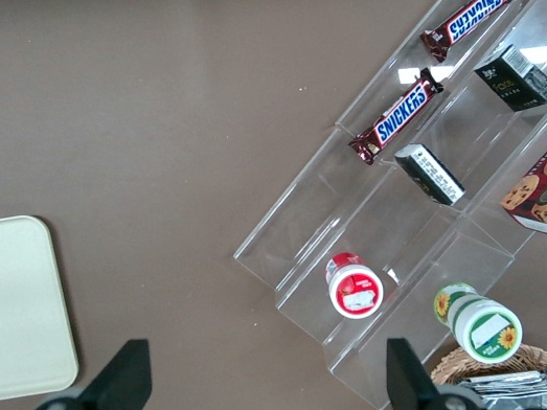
| depth reading for the surface at (73, 70) (cm) | 58.2 |
| the surface at (123, 314) camera range (cm) | 61.6 |
| the surface at (458, 128) distance to camera (cm) | 56.6 |
| camera range to the surface at (140, 126) (cm) | 58.9 |
| the surface at (35, 177) z distance from camera (cm) | 59.5 |
| the surface at (136, 151) depth (cm) | 59.2 |
| measured depth of the surface at (116, 72) (cm) | 58.2 |
